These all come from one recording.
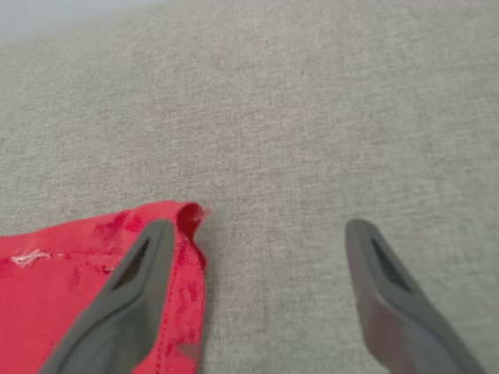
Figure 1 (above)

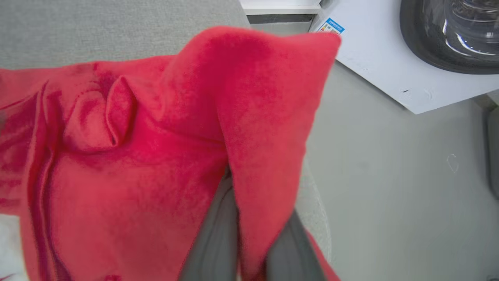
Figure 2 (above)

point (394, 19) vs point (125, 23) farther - point (394, 19)
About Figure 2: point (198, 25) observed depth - 19.3 cm
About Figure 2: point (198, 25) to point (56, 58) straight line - 12.2 cm
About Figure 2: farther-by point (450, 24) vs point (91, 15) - 28.3 cm
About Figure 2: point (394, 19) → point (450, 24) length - 14.3 cm
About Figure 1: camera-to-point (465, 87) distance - 18.5 cm
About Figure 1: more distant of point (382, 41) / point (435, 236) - point (382, 41)
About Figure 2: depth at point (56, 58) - 13.8 cm
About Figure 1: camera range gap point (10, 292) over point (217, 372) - 3.7 cm
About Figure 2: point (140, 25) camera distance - 16.9 cm
